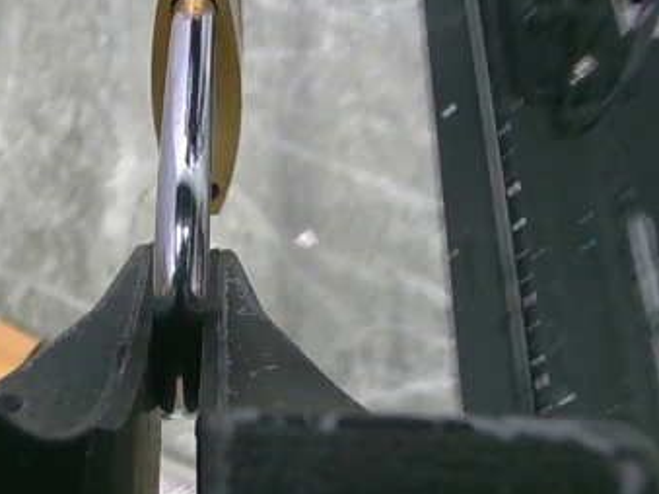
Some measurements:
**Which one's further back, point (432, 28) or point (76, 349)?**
My answer is point (432, 28).

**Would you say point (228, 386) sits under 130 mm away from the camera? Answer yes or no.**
yes

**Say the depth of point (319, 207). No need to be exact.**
I'd say 412 mm.

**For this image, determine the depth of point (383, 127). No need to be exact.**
About 436 mm from the camera.

